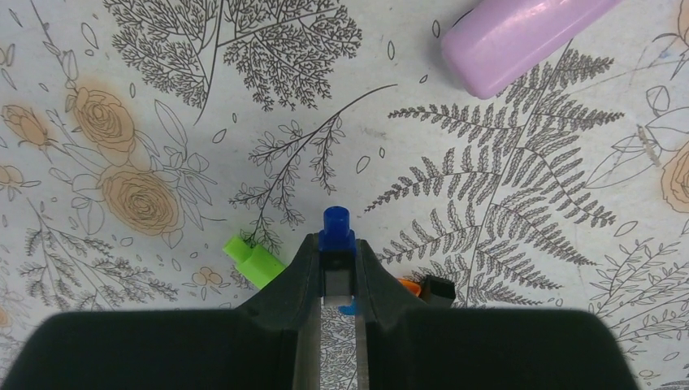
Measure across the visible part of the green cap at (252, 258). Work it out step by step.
Actual size ≈ 1.5 cm
Endpoints: (241, 272), (262, 248)
Apparent size = √((262 − 241)² + (272 − 248)²) = 32 px
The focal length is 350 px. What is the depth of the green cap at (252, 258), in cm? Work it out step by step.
Depth = focal length × actual size ÷ apparent size = 350 × 1.5 ÷ 32 = 16.4 cm
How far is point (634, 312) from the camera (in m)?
0.161
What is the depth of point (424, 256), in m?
0.161
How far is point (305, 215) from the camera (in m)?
0.157
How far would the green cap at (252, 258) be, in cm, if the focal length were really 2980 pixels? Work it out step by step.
Depth = focal length × actual size ÷ apparent size = 2980 × 1.5 ÷ 32 = 139.7 cm
